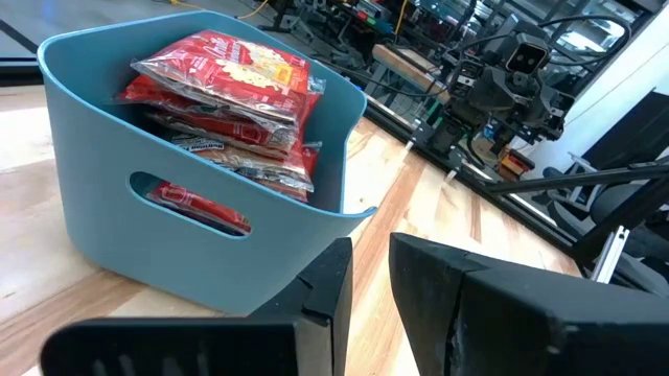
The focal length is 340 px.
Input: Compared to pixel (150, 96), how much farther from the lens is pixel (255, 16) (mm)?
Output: 4809 mm.
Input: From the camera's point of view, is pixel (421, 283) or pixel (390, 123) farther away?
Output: Pixel (390, 123).
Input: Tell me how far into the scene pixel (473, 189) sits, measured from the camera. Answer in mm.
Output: 737 mm.
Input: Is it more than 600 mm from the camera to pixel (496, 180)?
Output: Yes.
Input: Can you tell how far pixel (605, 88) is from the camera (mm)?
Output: 3575 mm.
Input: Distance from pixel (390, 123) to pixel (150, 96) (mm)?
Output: 590 mm.
